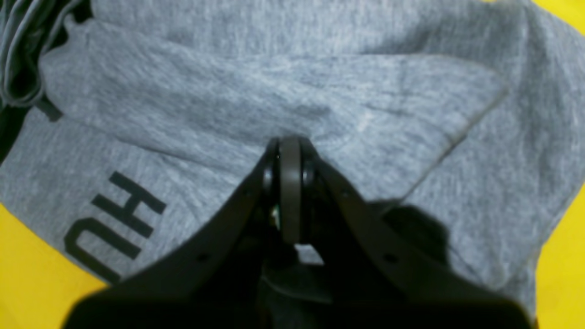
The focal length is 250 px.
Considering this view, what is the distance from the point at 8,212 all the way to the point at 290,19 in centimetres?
19.2

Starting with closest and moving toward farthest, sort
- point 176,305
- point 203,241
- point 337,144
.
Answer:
point 176,305 < point 203,241 < point 337,144

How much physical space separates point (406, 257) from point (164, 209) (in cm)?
12.0

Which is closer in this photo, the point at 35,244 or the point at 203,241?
the point at 203,241

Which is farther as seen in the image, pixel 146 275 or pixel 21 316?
pixel 21 316

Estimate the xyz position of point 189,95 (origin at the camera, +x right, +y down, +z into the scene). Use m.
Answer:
(-0.052, -0.035, 0.126)

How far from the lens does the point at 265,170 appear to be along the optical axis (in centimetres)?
9.5

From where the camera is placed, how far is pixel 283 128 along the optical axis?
0.386 ft

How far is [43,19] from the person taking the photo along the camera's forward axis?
13.6cm

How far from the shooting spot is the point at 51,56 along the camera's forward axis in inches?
5.18

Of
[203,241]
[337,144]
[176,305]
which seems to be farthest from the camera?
[337,144]

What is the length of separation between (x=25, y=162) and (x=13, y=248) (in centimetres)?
4.9

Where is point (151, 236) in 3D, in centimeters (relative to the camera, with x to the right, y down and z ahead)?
(-7.6, 3.9, 13.4)

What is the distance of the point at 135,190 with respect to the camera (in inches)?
5.36

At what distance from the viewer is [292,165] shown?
0.10m

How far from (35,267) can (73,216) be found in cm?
3.6

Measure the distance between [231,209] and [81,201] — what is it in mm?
117

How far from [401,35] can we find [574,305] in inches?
6.02

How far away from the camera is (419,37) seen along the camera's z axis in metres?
0.12

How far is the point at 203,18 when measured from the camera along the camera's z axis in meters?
0.13

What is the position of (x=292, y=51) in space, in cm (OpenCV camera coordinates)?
(0.0, -5.9, 13.0)

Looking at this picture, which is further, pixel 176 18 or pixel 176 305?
pixel 176 18

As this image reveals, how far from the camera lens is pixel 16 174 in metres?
0.14
